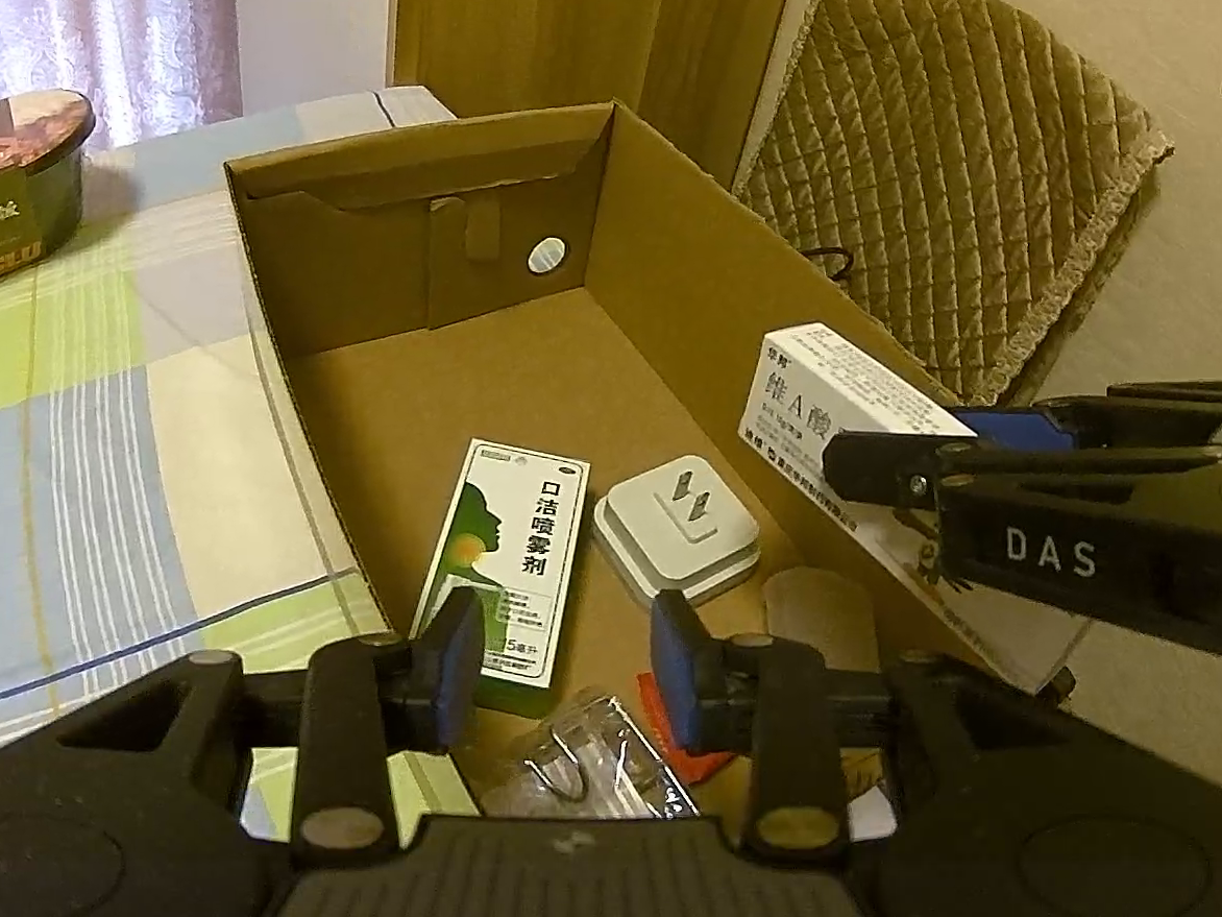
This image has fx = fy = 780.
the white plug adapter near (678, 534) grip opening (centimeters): 6.4
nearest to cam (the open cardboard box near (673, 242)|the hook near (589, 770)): hook
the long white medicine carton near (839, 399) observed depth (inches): 8.2
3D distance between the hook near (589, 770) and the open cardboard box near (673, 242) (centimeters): 26.1
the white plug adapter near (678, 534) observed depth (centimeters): 33.7
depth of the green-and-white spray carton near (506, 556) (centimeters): 31.4
